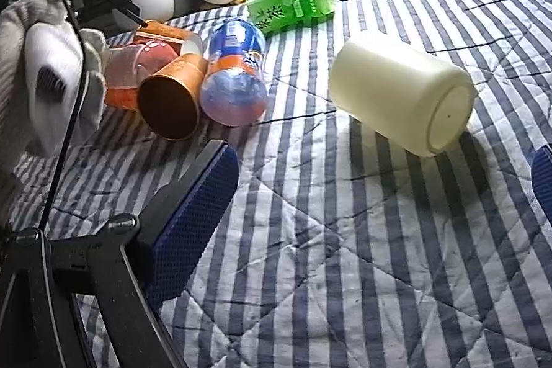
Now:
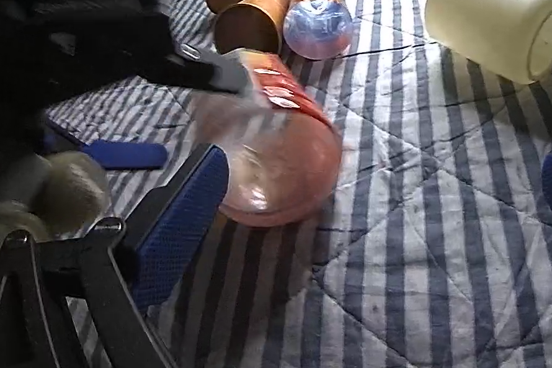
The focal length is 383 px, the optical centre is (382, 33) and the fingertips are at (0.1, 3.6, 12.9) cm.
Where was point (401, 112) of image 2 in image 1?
[309, 186]
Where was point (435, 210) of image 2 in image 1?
[336, 287]
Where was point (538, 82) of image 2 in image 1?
[443, 153]
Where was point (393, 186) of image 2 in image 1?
[299, 263]
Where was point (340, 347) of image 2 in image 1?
out of view
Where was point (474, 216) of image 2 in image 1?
[372, 294]
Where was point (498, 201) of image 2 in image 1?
[396, 280]
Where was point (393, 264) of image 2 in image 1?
[299, 337]
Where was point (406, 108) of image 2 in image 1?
[313, 182]
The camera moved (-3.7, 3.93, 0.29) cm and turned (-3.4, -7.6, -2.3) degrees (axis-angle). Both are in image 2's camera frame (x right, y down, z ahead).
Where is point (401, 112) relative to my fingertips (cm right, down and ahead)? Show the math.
Same point in image 1: (309, 186)
Lens distortion: too large to triangulate
Depth by eye ≈ 27.7 cm
Right of the camera = (x - centre x) * depth / focal length = (401 - 382) * 27.7 / 383 = 1.4 cm
Down from the camera = (y - centre y) * depth / focal length = (112 - 33) * 27.7 / 383 = 5.7 cm
Offset = (right, down, depth) - fingertips = (1.4, 5.7, 27.7) - (0.1, 3.6, 12.9) = (1.3, 2.1, 14.8) cm
Between the fingers? no
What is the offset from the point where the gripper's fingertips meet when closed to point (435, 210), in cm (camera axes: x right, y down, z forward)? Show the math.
Same point in image 1: (336, 287)
Lens distortion: too large to triangulate
Depth by eye ≈ 19.8 cm
Right of the camera ≈ 3.0 cm
Down from the camera ≈ 9.9 cm
Offset = (right, down, depth) - fingertips = (3.0, 9.9, 19.8) - (0.1, 3.6, 12.9) = (2.9, 6.3, 6.9) cm
Between the fingers? no
